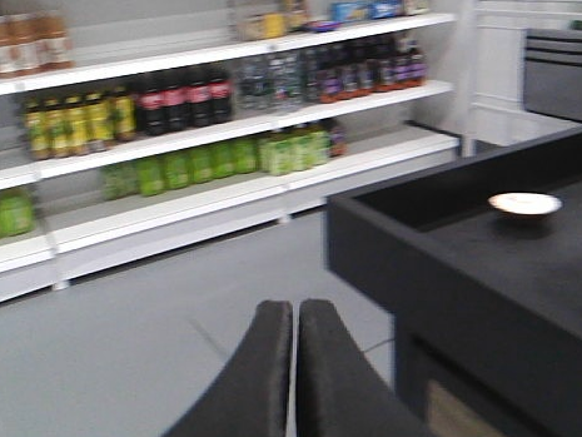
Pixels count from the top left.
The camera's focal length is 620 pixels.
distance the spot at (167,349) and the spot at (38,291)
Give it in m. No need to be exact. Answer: 0.67
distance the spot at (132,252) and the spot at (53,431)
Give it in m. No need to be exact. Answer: 0.85
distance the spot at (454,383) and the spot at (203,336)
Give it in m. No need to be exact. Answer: 1.22
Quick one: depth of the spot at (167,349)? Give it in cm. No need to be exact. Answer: 182
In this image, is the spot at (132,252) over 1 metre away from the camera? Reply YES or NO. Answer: YES
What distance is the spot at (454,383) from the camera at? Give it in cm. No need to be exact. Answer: 74
